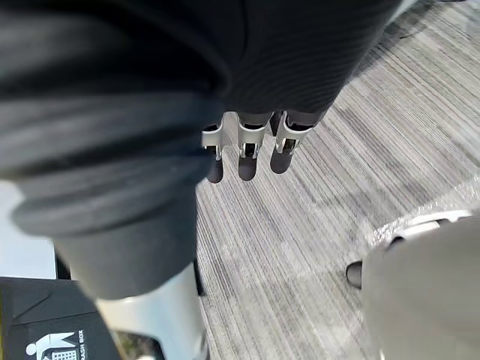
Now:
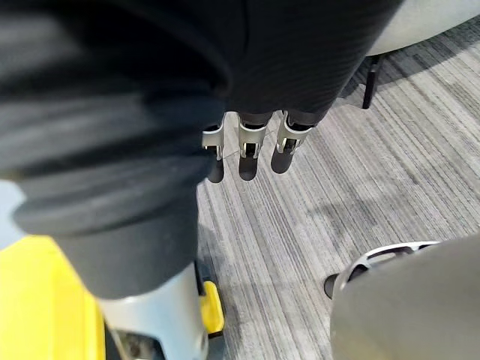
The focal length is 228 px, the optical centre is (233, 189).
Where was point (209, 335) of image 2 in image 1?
hidden
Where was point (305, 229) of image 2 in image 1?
[227, 249]
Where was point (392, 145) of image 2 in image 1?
[294, 169]
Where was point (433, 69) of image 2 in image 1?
hidden
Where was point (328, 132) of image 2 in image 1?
hidden
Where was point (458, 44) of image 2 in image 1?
hidden
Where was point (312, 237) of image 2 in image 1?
[233, 256]
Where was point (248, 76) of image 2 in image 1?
on the gripper
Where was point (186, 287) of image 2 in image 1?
on the gripper
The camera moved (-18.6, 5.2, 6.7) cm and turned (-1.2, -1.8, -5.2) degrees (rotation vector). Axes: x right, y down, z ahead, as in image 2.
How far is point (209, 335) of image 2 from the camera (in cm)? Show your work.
Match in image 1: hidden, so can't triangulate
Depth by eye ≈ 53.3 cm
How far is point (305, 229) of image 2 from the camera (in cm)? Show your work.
Match in image 1: (227, 249)
Lens distortion: small
Without the rotation = (227, 249) rotated by (1.2, 1.8, 5.2) degrees = (229, 243)
Parallax in x = 229 - 305 = -76 px
Pixels from centre = 229 - 233 = -4 px
Depth = (focal length × move right - pixels from centre × move ahead) / parallax = (228 × (-18.6) - (-4) × 6.7) / (-76) = (-4240.8 - (-26.8)) / (-76) = -4214 / (-76) = 55.4 cm
